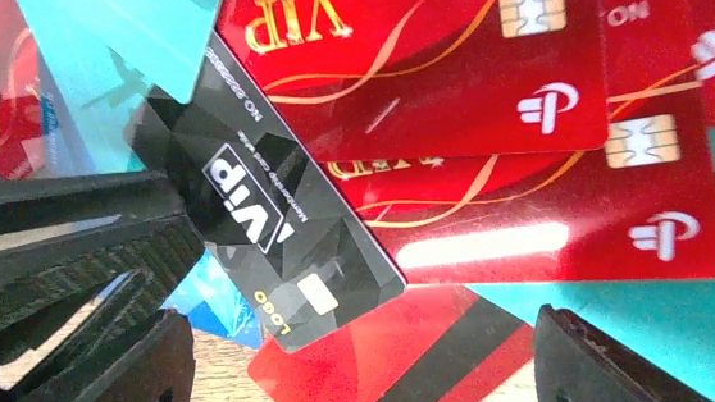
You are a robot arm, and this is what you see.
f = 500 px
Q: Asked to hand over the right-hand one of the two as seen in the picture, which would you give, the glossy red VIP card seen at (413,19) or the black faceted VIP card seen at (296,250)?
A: the glossy red VIP card
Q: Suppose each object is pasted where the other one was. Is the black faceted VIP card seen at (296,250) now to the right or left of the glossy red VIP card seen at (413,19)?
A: right
